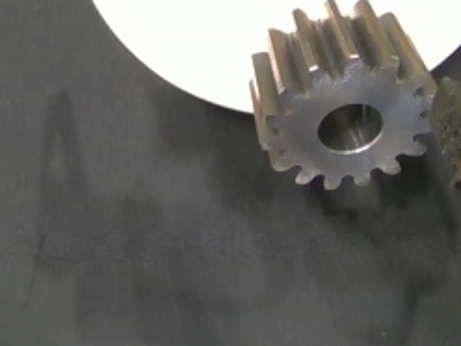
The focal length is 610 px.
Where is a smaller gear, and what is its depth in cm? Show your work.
Position in the image: (344, 86)
Opposite edges: (257, 121), (424, 68)
Apparent size = sqrt((424 - 257)^2 + (121 - 68)^2) = 175 px
Physical size: about 4.0 cm
Distance from the camera = focal length * physical size / apparent size = 610 * 4.0 / 175 = 13.9 cm
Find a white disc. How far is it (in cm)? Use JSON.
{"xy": [192, 6], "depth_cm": 18.7}
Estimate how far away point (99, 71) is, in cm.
19.6
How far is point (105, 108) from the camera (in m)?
0.197
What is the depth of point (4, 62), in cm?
19.9
